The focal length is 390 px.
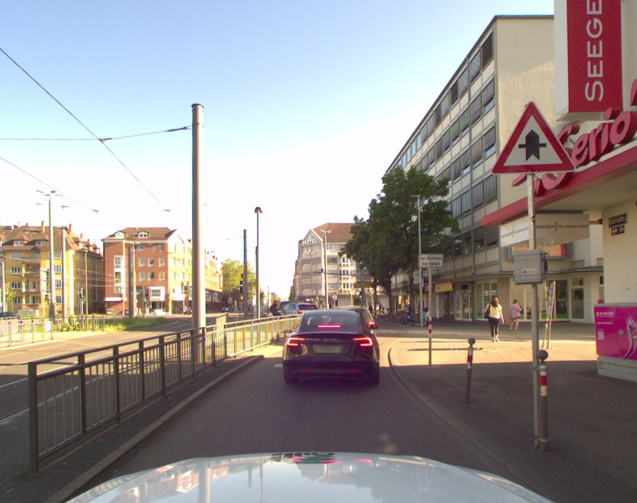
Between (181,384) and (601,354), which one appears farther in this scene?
(601,354)

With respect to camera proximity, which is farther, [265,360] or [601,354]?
[265,360]

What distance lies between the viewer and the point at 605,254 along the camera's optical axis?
27.2ft

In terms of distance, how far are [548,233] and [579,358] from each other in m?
3.90

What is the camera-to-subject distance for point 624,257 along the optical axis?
786cm

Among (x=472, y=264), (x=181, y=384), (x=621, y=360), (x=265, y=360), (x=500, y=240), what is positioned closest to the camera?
(x=181, y=384)

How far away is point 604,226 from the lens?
836 centimetres

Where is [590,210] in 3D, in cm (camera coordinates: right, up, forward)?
(567, 78, 876)

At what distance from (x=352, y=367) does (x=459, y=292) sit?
92.1 ft

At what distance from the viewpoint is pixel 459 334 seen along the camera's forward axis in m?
18.9

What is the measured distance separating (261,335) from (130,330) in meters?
15.2

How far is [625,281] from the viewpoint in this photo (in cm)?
781

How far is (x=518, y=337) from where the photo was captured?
1767cm

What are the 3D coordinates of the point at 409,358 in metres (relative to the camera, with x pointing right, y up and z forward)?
(2.39, -2.87, 10.40)

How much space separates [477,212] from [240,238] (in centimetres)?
1721

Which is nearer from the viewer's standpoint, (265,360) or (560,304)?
(265,360)

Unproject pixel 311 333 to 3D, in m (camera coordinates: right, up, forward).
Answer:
(-0.16, -1.46, 6.89)

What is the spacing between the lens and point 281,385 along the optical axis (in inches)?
272

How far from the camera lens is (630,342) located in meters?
7.11

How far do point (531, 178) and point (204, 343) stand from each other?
6479 millimetres

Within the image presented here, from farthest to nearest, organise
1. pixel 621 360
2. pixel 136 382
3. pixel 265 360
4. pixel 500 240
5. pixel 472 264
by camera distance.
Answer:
pixel 472 264, pixel 265 360, pixel 500 240, pixel 621 360, pixel 136 382

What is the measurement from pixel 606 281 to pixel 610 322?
984 mm

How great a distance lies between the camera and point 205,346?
26.3ft
